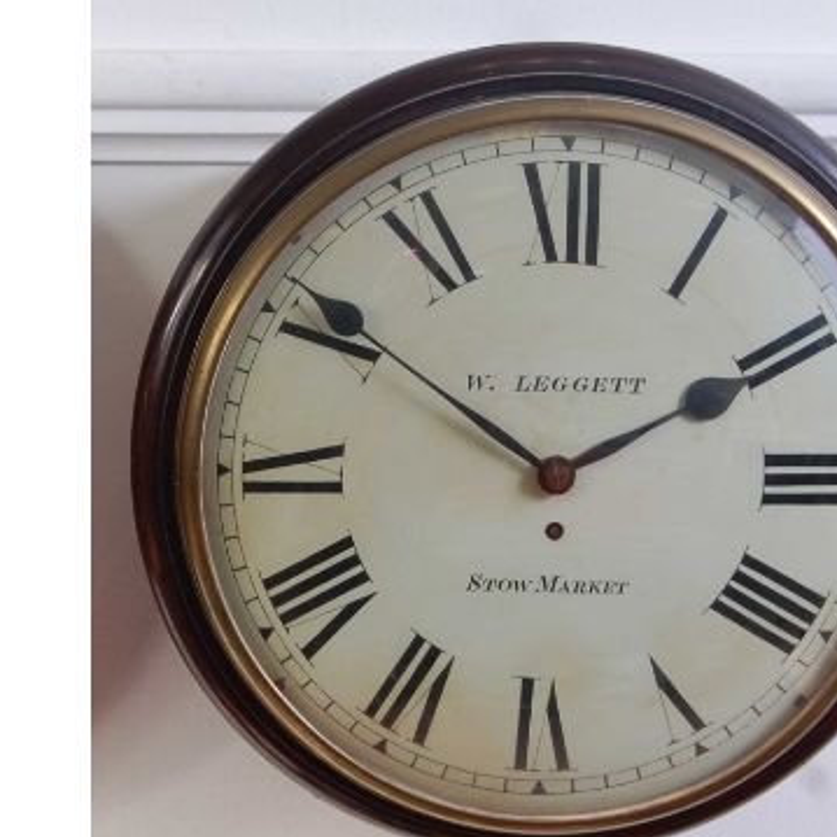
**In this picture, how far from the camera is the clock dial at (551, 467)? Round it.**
From the viewpoint of this photo, the clock dial at (551, 467) is 80 cm away.

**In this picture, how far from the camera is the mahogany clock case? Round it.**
From the viewpoint of this photo, the mahogany clock case is 78 cm away.

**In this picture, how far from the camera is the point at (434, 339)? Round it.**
From the viewpoint of this photo, the point at (434, 339) is 80 cm away.

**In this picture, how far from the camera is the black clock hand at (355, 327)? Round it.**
From the viewpoint of this photo, the black clock hand at (355, 327) is 79 cm away.

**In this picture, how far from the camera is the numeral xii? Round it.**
From the viewpoint of this photo, the numeral xii is 79 cm away.

